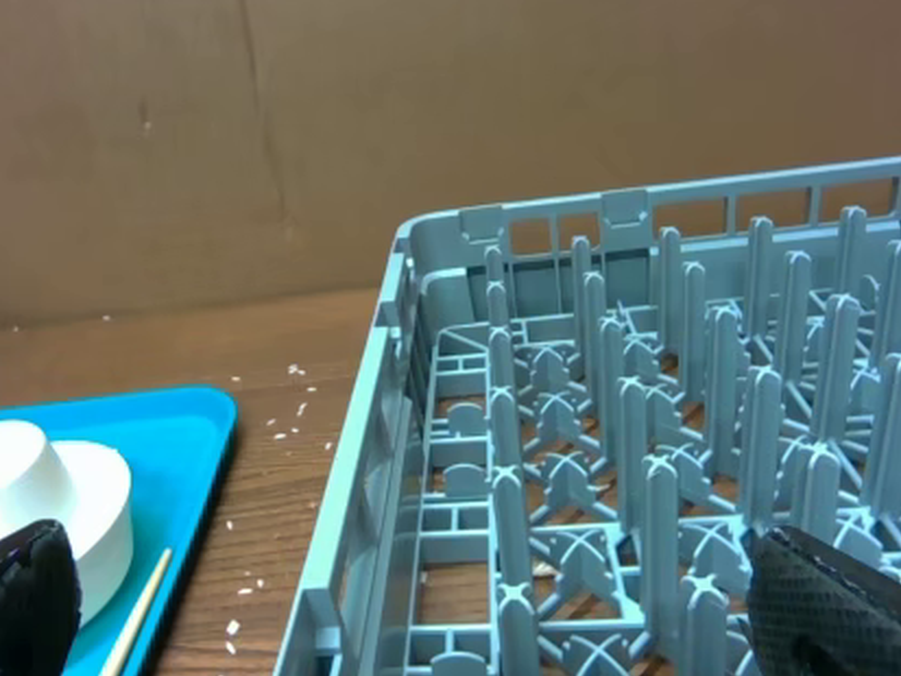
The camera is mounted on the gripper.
* **tool tip to the grey rack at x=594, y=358 along axis (centimetres):** 28.3
* **the teal tray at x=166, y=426 from gripper fingertips (centimetres):** 41.7
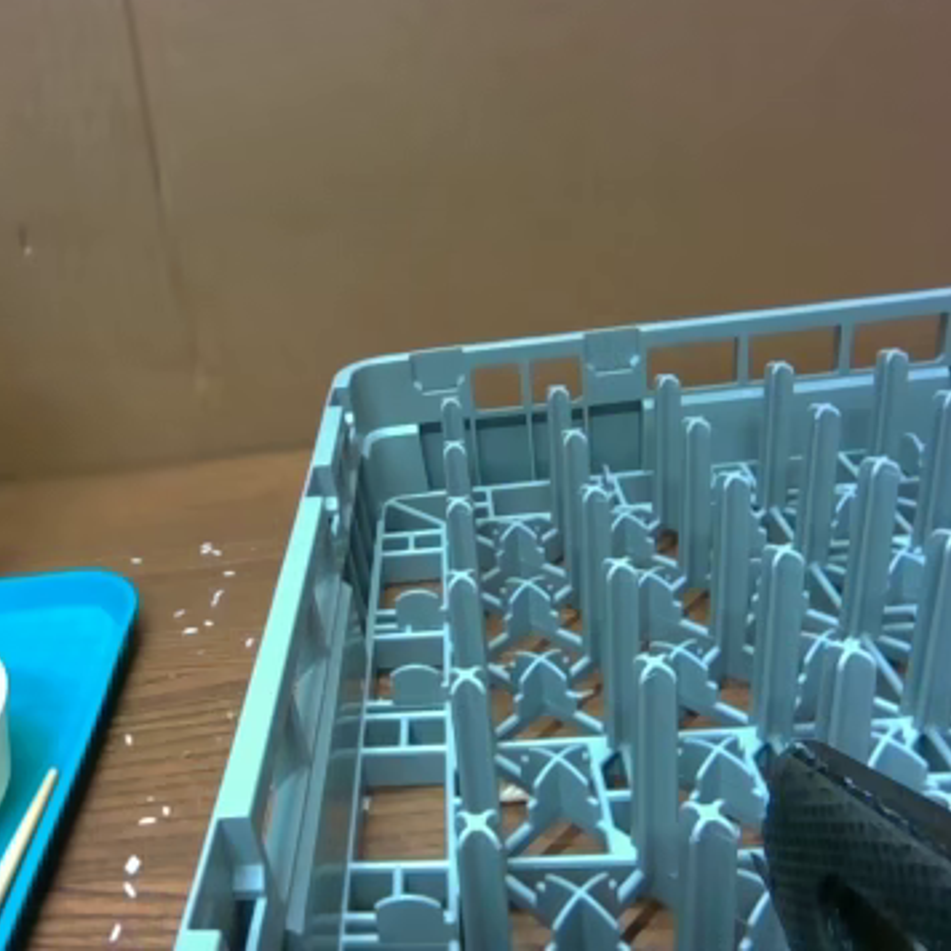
* **tool tip to the teal tray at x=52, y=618 along axis (centimetres):** 32.5
* **the grey rack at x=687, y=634 from gripper fingertips (centimetres):** 31.8
